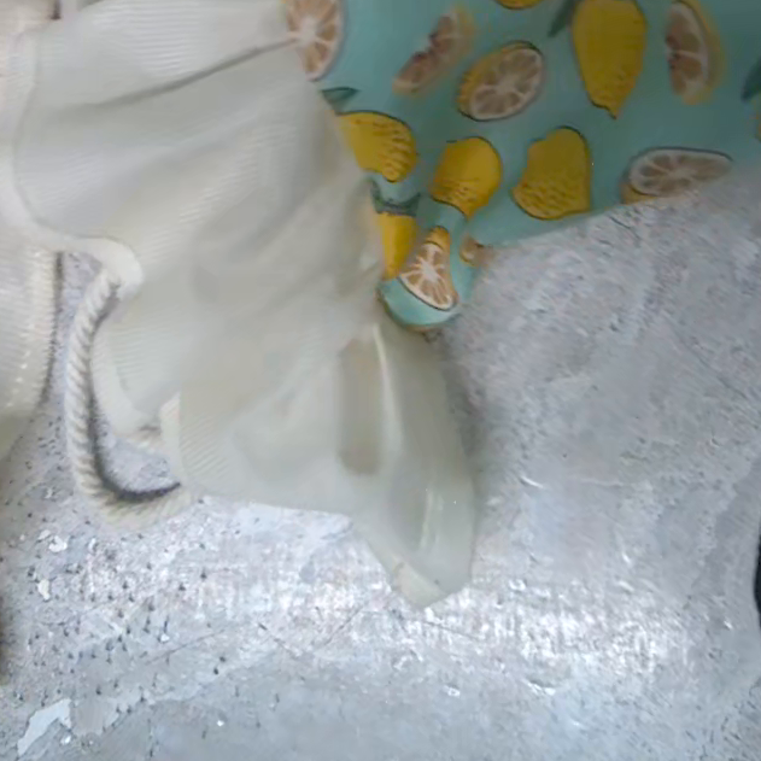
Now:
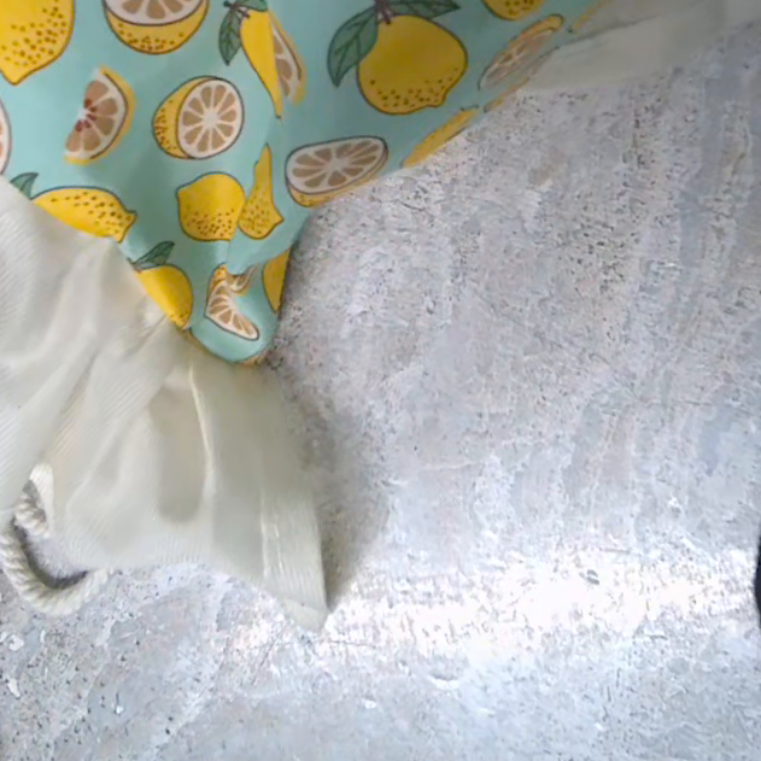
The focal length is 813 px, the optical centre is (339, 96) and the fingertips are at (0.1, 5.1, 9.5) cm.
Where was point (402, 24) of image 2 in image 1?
out of view
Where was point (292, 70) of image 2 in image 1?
[700, 72]
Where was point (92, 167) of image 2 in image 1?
[407, 100]
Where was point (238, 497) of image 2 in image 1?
[416, 462]
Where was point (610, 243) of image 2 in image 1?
out of view
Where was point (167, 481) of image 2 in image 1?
[348, 429]
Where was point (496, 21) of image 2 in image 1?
out of view
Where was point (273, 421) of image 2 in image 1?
[435, 394]
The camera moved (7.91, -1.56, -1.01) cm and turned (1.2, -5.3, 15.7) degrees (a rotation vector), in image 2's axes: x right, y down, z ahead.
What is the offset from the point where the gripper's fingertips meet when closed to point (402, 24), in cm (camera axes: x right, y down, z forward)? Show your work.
Match in image 1: out of view, so can't triangulate
Depth by eye ≈ 14.4 cm
Right of the camera = (x - centre x) × depth / focal length = (402 - 339) × 14.4 / 813 = 1.1 cm
Down from the camera = (y - centre y) × depth / focal length = (24 - 96) × 14.4 / 813 = -1.3 cm
From the fingertips = (right, down, depth) - fingertips = (1.1, -1.3, 14.4) - (0.1, 5.1, 9.5) = (1.0, -6.4, 4.9) cm
Between the fingers? no
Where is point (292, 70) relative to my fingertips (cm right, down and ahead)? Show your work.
Match in image 1: (700, 72)
Lens distortion: small
Corrected for the turn = (700, 72) rotated by (-1.2, 5.3, -15.7) degrees = (774, -24)
Disparity in x = 774 - 292 = 482 px
Pixels from centre = 774 - 339 = 435 px
Depth = (focal length × move right - pixels from centre × move ahead) / disparity = (813 × 7.91 - 435 × (-1.01)) / 482 = (6430.83 - (-439.35)) / 482 = 6870.18 / 482 = 14.3 cm
Right of the camera = (x - centre x) × depth / focal length = (292 - 339) × 14.3 / 813 = -0.8 cm
Down from the camera = (y - centre y) × depth / focal length = (70 - 96) × 14.3 / 813 = -0.5 cm
From the fingertips = (right, down, depth) - fingertips = (-0.8, -0.5, 14.3) - (0.1, 5.1, 9.5) = (-0.9, -5.6, 4.8) cm
Between the fingers? no
